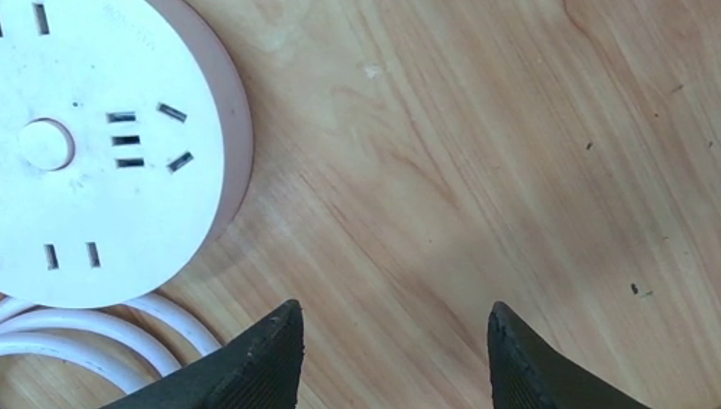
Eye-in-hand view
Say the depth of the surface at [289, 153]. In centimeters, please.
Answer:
approx. 20.5 cm
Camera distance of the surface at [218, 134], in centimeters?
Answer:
approx. 17.5 cm
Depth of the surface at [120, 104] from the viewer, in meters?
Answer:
approx. 0.176 m
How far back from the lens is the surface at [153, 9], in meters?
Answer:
approx. 0.169 m
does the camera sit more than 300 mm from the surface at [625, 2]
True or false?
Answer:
false
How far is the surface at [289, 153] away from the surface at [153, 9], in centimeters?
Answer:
approx. 5.9 cm
